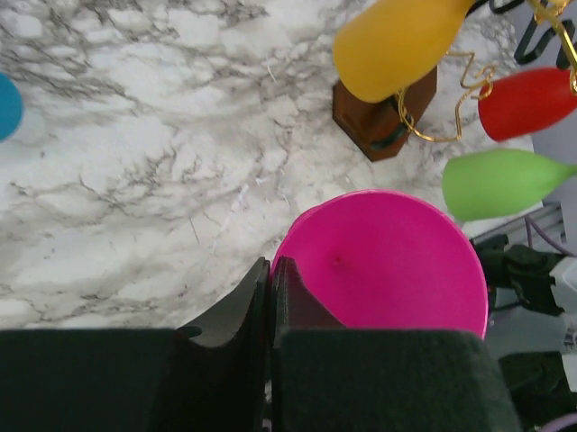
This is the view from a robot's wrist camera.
What's the camera depth reading for the point at (356, 283)? Use a full sentence. The range from the camera to the point at (356, 283) is 18.0 centimeters.
What's the camera depth reading for the point at (523, 46)? Use a full sentence. The range from the camera to the point at (523, 46) is 33.7 centimeters.
What's the camera depth reading for the point at (525, 399)? Use a full sentence. The range from the camera to the point at (525, 399) is 33.1 centimeters.
What's the camera depth reading for the point at (318, 138)? Use a full sentence. The range from the camera to the point at (318, 138) is 46.6 centimeters.
What's the camera depth reading for the point at (513, 153)? Use a full sentence. The range from the camera to the point at (513, 153) is 37.5 centimeters.
What's the camera depth reading for the point at (561, 248)? Use a full sentence. The range from the camera to the point at (561, 248) is 49.6 centimeters.
how far away is the point at (484, 413) from the camera in this shot
Use a full sentence. The distance between the lens and the point at (484, 413) is 2.9 centimeters.
